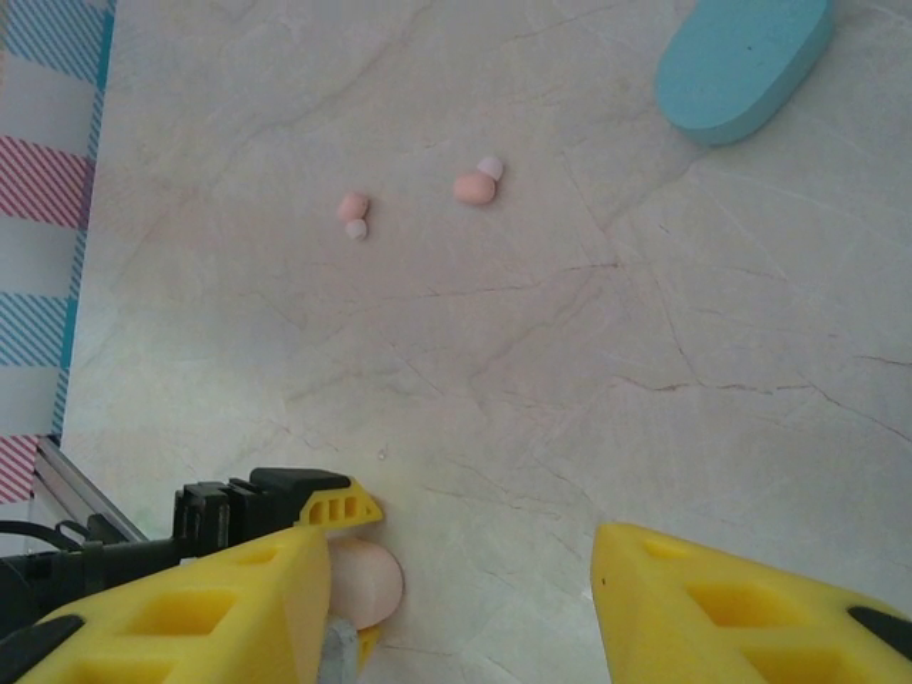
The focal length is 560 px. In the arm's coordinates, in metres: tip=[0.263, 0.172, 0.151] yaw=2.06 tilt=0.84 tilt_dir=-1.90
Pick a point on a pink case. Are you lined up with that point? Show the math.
Pink case: pixel (368, 582)
Spot straight below the gripper: (694, 474)
Error right in the image ≈ -0.153 m
Error up in the image ≈ -0.060 m
Image right, in the arm's axes = (cos(yaw), sin(yaw)) = (cos(2.06), sin(2.06)) = (-0.470, 0.883)
Image up, in the arm's axes = (-sin(yaw), cos(yaw)) = (-0.883, -0.470)
Move = error right * image right + error up * image up = -0.153 * (-0.470, 0.883) + (-0.060) * (-0.883, -0.470) = (0.125, -0.107) m
Goal = tip + move = (0.263, 0.172) + (0.125, -0.107) = (0.388, 0.065) m
Distance to move = sqrt(0.125^2 + (-0.107)^2) = 0.165 m
Lined up (within 0.02 m)? 0.165 >= 0.02, so no
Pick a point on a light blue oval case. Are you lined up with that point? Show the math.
Light blue oval case: pixel (744, 64)
Spot straight below the gripper: (694, 474)
Error right in the image ≈ 0.032 m
Error up in the image ≈ 0.134 m
Image right, in the arm's axes = (cos(yaw), sin(yaw)) = (cos(2.06), sin(2.06)) = (-0.470, 0.883)
Image up, in the arm's axes = (-sin(yaw), cos(yaw)) = (-0.883, -0.470)
Move = error right * image right + error up * image up = 0.032 * (-0.470, 0.883) + 0.134 * (-0.883, -0.470) = (-0.133, -0.035) m
Goal = tip + move = (0.263, 0.172) + (-0.133, -0.035) = (0.130, 0.137) m
Distance to move = sqrt((-0.133)^2 + (-0.035)^2) = 0.138 m
Lined up (within 0.02 m)? 0.138 >= 0.02, so no
